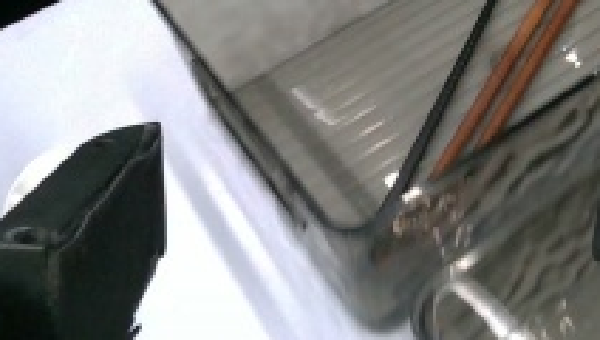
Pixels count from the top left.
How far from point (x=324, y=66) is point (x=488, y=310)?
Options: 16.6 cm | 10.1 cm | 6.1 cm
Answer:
16.6 cm
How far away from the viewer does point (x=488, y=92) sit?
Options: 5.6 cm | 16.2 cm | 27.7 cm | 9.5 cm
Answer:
27.7 cm
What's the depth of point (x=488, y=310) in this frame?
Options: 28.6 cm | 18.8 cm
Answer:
18.8 cm
